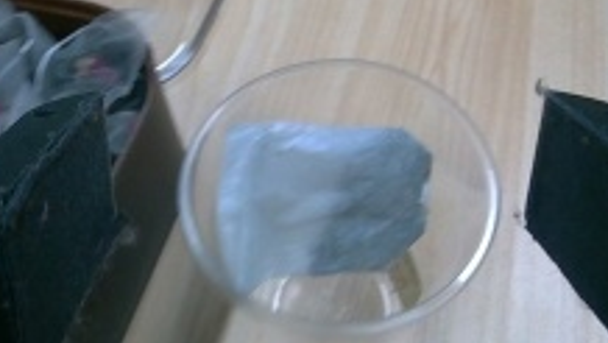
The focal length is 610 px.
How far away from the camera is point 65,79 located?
0.195m

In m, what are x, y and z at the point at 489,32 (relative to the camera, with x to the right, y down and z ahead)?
(0.086, -0.065, 0.283)

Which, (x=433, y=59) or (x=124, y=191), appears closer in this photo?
(x=124, y=191)

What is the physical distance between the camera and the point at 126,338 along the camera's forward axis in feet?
0.706

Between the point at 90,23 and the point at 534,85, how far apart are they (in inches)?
7.29

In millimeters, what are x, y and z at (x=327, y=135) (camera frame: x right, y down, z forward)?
(5, -9, 145)

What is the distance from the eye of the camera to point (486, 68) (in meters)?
0.272

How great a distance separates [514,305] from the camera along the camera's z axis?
21.9 centimetres

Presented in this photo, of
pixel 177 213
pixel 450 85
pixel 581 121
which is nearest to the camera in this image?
pixel 581 121

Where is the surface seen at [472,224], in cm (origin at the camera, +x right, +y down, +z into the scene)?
(4.3, 1.3, 15.7)

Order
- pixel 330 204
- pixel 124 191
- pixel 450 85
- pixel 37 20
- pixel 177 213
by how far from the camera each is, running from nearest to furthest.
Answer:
pixel 330 204 → pixel 124 191 → pixel 37 20 → pixel 177 213 → pixel 450 85

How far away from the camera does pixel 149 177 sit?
0.201m

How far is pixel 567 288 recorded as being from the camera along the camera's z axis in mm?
221

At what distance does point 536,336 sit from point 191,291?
0.402 ft

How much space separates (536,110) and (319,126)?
149 millimetres

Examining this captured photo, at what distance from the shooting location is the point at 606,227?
0.089 meters

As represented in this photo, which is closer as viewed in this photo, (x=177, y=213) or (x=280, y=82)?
(x=280, y=82)

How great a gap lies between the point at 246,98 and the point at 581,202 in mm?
86

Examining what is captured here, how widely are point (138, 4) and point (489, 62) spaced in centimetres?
17.3

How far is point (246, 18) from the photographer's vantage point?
0.292 m

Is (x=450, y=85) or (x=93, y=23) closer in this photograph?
(x=93, y=23)

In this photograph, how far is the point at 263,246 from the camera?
14.4cm

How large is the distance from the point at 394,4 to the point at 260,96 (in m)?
0.161
